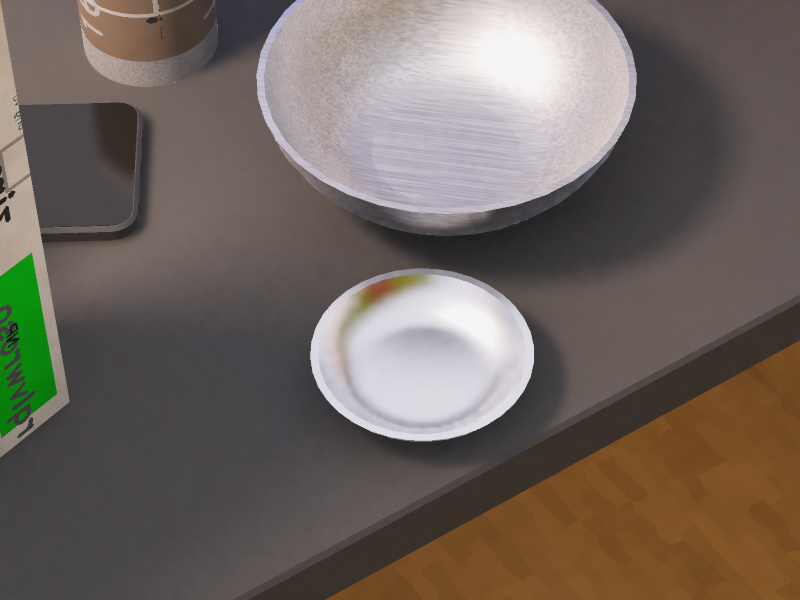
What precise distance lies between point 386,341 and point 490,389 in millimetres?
47

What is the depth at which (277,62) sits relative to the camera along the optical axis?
40.03 inches

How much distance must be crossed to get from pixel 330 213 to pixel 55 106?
129 mm

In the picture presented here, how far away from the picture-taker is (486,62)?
1.057m

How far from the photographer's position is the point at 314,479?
3.039ft

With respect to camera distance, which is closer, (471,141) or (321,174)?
(321,174)

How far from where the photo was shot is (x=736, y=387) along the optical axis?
5.892 ft

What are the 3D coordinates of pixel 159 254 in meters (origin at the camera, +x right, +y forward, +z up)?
(-0.097, 1.001, 0.018)

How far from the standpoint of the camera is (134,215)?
3.298ft

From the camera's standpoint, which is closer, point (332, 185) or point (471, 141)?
point (332, 185)

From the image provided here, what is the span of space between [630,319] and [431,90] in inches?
5.77

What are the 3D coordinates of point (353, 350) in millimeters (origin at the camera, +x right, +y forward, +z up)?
(-18, 960, -20)

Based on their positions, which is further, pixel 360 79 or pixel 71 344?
pixel 360 79

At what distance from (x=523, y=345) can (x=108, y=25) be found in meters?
0.235

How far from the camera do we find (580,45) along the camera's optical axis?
1035 mm

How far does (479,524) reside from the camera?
1718mm

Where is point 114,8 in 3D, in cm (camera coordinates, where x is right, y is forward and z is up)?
(-11.9, 103.2, 12.1)

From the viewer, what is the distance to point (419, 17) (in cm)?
105.8

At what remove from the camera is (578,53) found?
1036 millimetres

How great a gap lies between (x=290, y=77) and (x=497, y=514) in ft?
2.453

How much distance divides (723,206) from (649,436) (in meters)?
0.765
